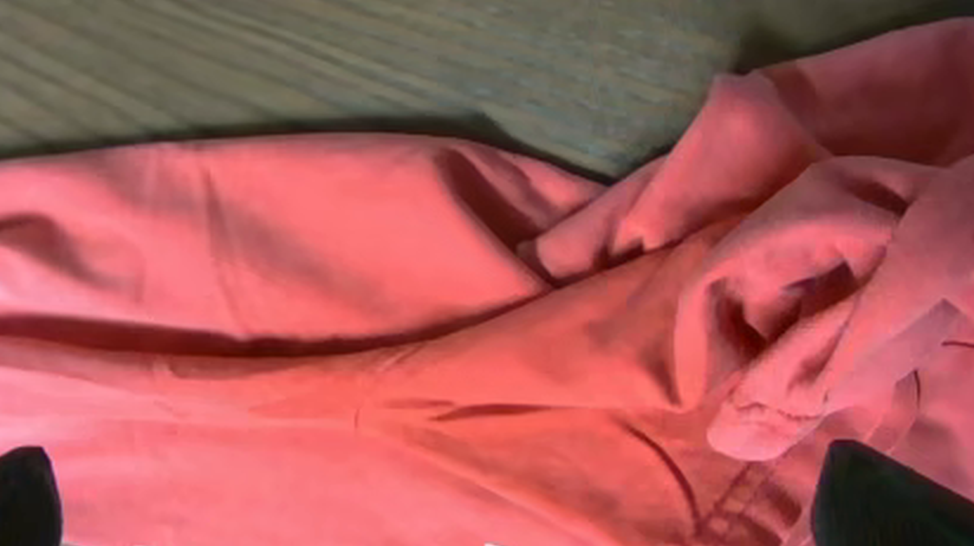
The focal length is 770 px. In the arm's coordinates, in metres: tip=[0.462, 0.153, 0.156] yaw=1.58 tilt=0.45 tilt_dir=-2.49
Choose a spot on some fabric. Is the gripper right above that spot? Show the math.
Fabric: at (433, 391)
Going straight down, the gripper lands at: (555, 320)
Error right in the image ≈ -0.037 m
Error up in the image ≈ -0.026 m
Image right, in the arm's axes = (cos(yaw), sin(yaw)) = (cos(1.58), sin(1.58)) = (-0.009, 1.000)
Image up, in the arm's axes = (-sin(yaw), cos(yaw)) = (-1.000, -0.009)
Move = error right * image right + error up * image up = -0.037 * (-0.009, 1.000) + (-0.026) * (-1.000, -0.009) = (0.026, -0.037) m
Goal = tip + move = (0.462, 0.153) + (0.026, -0.037) = (0.488, 0.116) m
Length of the move = sqrt(0.026^2 + (-0.037)^2) = 0.045 m
Lined up (within 0.02 m)? 0.045 >= 0.02, so no
